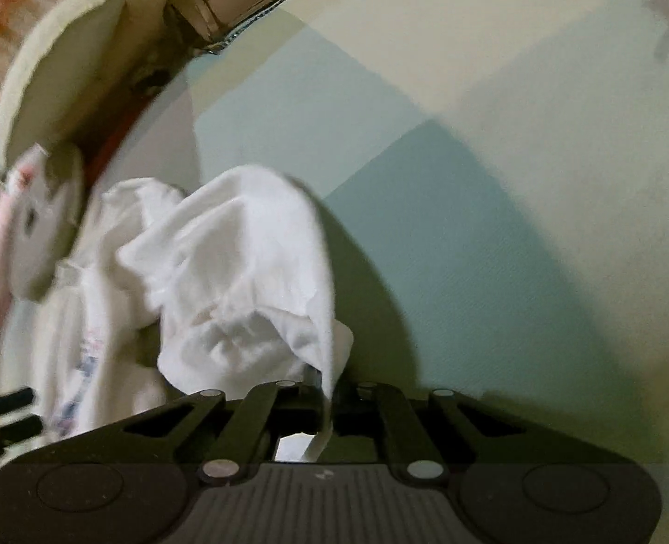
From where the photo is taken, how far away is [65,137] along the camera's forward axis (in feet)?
1.66

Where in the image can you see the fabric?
(243, 267)

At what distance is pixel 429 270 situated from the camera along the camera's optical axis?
15.0cm

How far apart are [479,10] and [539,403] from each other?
26.3cm

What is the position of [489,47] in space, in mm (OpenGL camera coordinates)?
(101, 146, -173)

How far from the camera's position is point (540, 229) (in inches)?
5.06

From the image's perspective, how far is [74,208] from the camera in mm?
455

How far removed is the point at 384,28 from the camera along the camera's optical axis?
0.765 feet

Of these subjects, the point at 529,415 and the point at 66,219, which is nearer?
the point at 529,415

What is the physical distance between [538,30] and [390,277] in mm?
198

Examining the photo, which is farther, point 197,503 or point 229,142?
point 229,142

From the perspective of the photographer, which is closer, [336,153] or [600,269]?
[600,269]

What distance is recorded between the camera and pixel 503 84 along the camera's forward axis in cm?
16.0

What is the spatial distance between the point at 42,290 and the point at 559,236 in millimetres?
724

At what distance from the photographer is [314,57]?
0.26m

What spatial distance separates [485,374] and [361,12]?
32.0 cm

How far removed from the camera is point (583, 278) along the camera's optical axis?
4.43 inches

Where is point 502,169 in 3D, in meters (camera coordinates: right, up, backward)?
(0.080, 0.049, -0.146)
